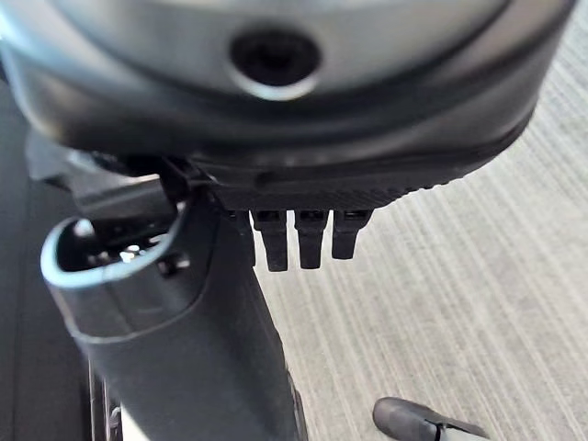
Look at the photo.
Input: Please report the distance between the lens and the spot at 543,311.
Output: Approximately 19.0 inches
Input: what's the gap in depth from the spot at 281,218 to the spot at 525,367
Output: Approximately 13.8 inches
Input: What's the depth to the spot at 545,263?
Output: Approximately 19.8 inches
Input: Figure out whether the spot at 461,231 or the spot at 40,372 is nearer the camera.
Output: The spot at 40,372
Input: How far does the spot at 150,383 lie from the point of view of this shot?
Output: Approximately 2.3 inches
Input: Compute the norm of the vector from the spot at 545,263 to the spot at 525,367.
Output: Approximately 7.3 inches
